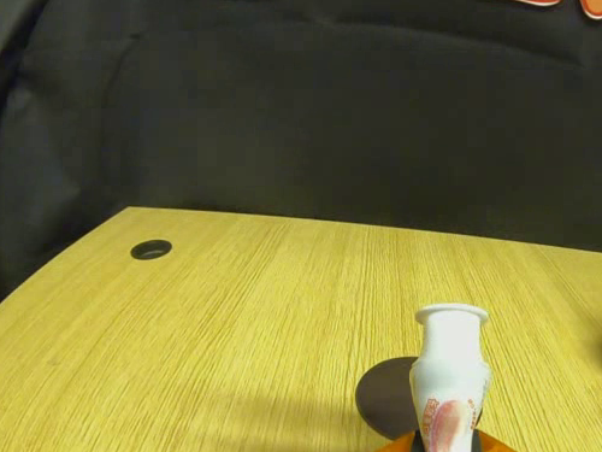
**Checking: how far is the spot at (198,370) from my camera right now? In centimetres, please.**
29.8 centimetres

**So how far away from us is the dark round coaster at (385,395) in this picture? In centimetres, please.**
25.7 centimetres

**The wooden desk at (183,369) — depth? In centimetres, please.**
29.9 centimetres

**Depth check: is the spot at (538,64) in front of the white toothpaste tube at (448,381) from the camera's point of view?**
nope

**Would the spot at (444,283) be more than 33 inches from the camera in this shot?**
nope

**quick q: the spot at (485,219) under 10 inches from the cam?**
nope

